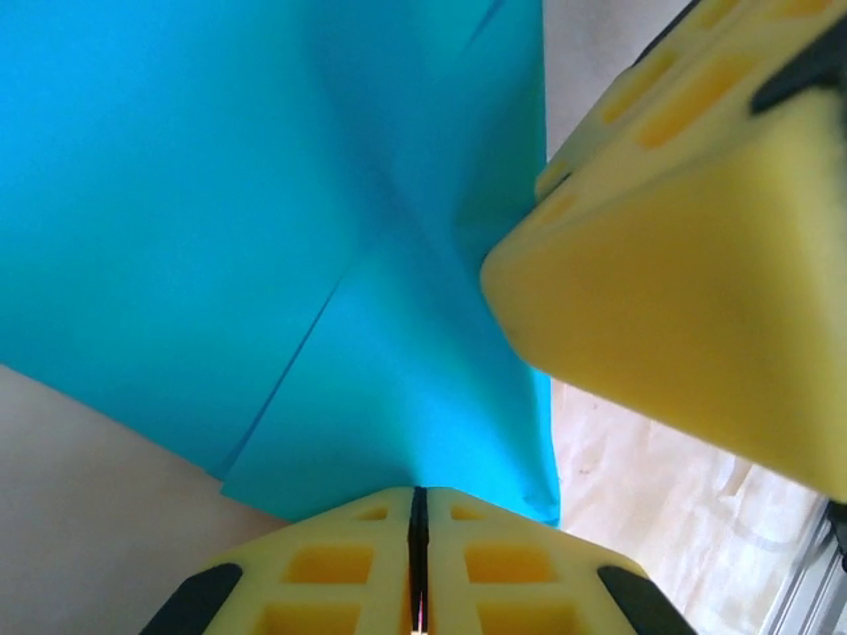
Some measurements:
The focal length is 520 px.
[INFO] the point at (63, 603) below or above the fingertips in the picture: below
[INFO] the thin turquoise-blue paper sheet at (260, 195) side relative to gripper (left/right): left
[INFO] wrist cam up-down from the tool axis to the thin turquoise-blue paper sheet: up 5.6 cm
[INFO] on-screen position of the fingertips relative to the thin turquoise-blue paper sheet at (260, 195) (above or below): below
